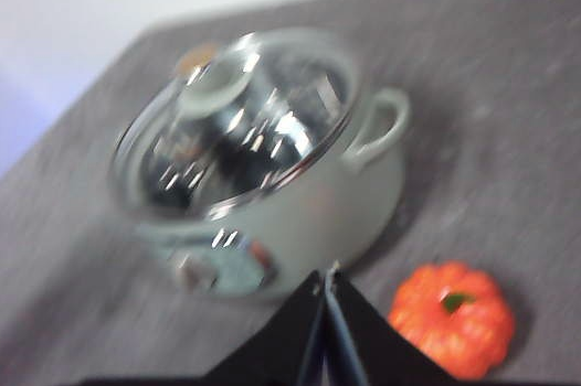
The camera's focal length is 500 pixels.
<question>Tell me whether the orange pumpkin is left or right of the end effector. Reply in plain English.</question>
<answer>In this image, the orange pumpkin sits on the gripper's right.</answer>
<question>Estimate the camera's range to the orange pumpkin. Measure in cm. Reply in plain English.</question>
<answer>The camera sees the orange pumpkin at a depth of 32.7 cm.</answer>
